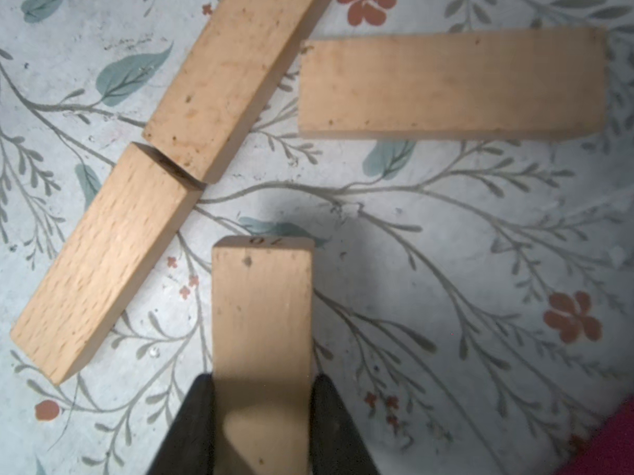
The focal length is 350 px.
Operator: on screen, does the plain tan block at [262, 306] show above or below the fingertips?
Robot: Above.
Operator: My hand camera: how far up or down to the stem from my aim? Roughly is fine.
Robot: 4cm up.
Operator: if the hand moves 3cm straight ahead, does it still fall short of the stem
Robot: Yes.
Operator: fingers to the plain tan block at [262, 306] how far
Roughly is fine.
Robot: Roughly 3cm.
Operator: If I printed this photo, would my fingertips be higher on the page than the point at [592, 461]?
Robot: Yes.
